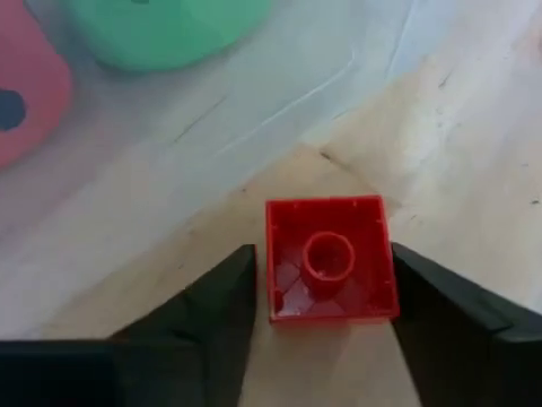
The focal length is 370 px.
- What's the distance to the spot at pixel (66, 152) from the camera position? Answer in centimetres.
- Roughly 13.8 centimetres.
- From the camera's point of view, is the small red block at (326, 260) more than 7 centimetres away? Yes or no?
- Yes.
- Range to the spot at pixel (3, 23)? Answer in centimetres.
- Approximately 10.0 centimetres.
- Which would the camera see as farther away: the spot at pixel (108, 241) or the spot at pixel (225, 351)?
- I'd go with the spot at pixel (108, 241).
- How far is the spot at pixel (277, 192) from where the picture was taken? Answer in centimetres.
- Its depth is about 12.7 centimetres.
